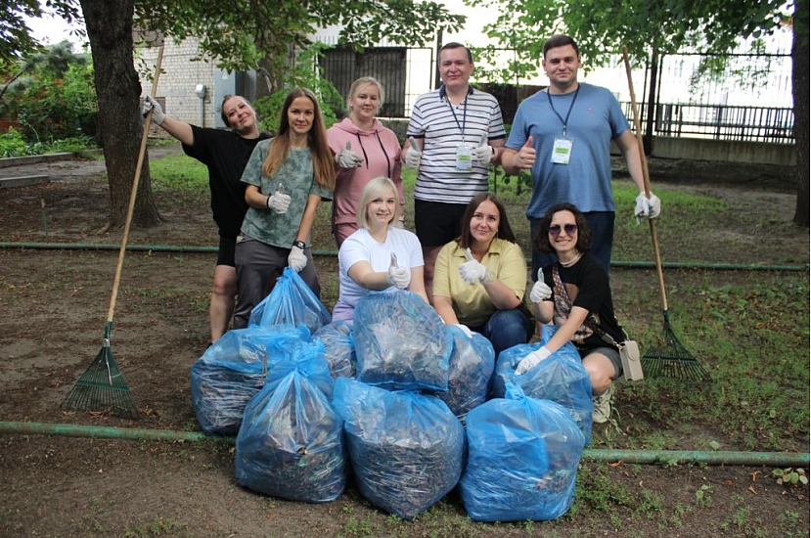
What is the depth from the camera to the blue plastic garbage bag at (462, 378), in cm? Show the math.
Edges: (472, 332), (460, 420)
Real size parallel to the image plane ≈ 37.0 cm
Apparent size = sqrt((472 - 460)^2 + (420 - 332)^2) = 89 px
Focal length ≈ 750 px
Distance = focal length * real size / apparent size = 750 * 37.0 / 89 = 311.8 cm
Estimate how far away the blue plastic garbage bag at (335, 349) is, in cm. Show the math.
Edges: (332, 321), (338, 377)
Real size parallel to the image plane ≈ 24.2 cm
Apparent size = sqrt((338 - 332)^2 + (377 - 321)^2) = 56 px
Distance = focal length * real size / apparent size = 750 * 24.2 / 56 = 324.1 cm
